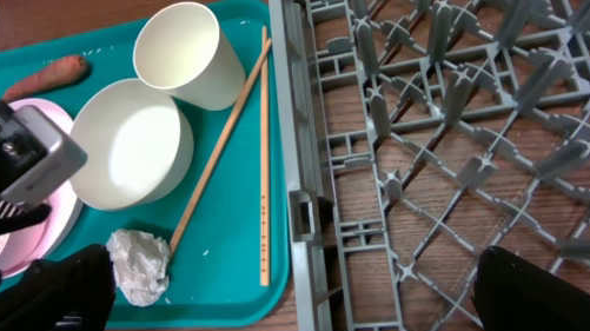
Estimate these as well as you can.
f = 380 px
Question: Were the white cup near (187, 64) swapped with the carrot, would the white cup move toward the left side of the frame?
Answer: yes

Question: To centre the white cup in a zoomed-in view, which direction should the view window pan, right or left?
Answer: left

